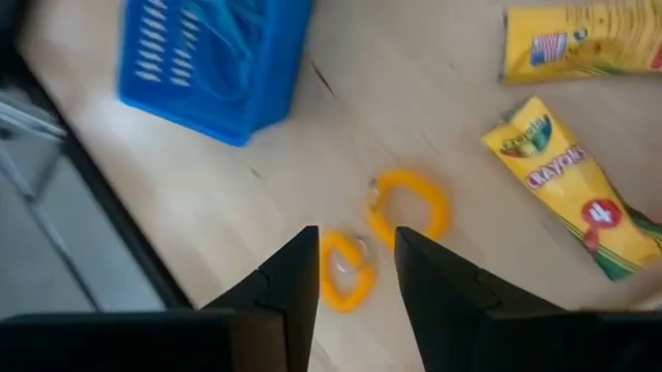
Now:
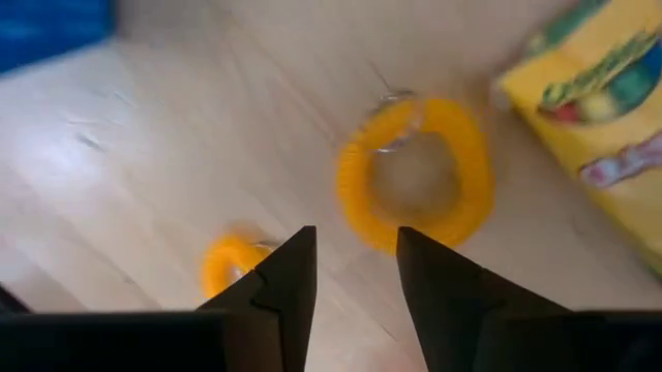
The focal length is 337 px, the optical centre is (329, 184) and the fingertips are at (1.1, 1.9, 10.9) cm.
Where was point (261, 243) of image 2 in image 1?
[358, 238]
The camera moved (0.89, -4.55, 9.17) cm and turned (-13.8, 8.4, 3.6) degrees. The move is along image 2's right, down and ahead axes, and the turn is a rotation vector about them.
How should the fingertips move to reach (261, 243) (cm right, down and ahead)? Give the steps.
Same point in image 1: (358, 238)
Lens distortion: small
With the camera's turn undone = (358, 238) rotated by (13.8, -8.4, -3.6) degrees = (309, 156)
Shift in y = 156 - 243 = -87 px
Pixels from centre = 156 - 184 = -28 px
Depth = (focal length × move down - pixels from centre × move ahead) / shift = (337 × (-4.55) - (-28) × 9.17) / (-87) = (-1533.35 - (-256.76)) / (-87) = -1276.59 / (-87) = 14.7 cm
Right of the camera = (x - centre x) × depth / focal length = (261 - 329) × 14.7 / 337 = -3.0 cm
Down from the camera = (y - centre y) × depth / focal length = (243 - 184) × 14.7 / 337 = 2.6 cm
From the fingertips = (right, down, depth) - fingertips = (-3.0, 2.6, 14.7) - (1.1, 1.9, 10.9) = (-4.1, 0.7, 3.8) cm
Would closing now pinch that exact spot? no
